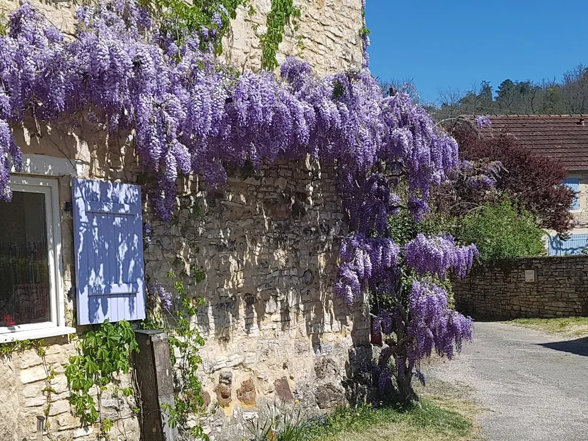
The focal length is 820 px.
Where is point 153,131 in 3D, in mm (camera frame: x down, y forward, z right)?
(-607, 5578, -959)

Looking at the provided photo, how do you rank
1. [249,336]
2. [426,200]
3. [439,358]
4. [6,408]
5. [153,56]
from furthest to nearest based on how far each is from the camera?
[439,358] > [426,200] > [249,336] > [153,56] > [6,408]

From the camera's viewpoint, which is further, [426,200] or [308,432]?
[426,200]

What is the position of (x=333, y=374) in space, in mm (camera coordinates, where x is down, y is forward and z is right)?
(1520, 8103, 385)

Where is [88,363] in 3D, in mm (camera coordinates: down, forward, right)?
(951, 5340, -1368)

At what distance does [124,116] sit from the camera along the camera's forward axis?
5.64 metres

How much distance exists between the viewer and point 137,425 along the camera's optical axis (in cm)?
574

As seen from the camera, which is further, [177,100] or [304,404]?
[304,404]

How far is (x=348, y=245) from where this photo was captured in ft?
26.8

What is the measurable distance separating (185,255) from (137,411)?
1.31 m

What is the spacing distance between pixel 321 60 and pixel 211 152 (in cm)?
246

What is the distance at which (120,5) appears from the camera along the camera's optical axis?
5.91m

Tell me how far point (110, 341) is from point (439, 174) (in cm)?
408

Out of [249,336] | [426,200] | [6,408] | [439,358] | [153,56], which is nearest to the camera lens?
[6,408]

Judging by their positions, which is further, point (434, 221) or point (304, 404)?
point (434, 221)

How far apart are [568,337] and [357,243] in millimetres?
8949

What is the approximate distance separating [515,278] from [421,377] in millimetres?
11216

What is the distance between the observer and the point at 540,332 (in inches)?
654

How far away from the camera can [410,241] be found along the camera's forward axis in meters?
8.56

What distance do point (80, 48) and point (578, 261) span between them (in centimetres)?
1521

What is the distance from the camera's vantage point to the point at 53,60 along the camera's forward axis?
4959 mm

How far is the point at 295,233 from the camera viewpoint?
776 centimetres

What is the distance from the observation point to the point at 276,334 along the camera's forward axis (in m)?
7.43
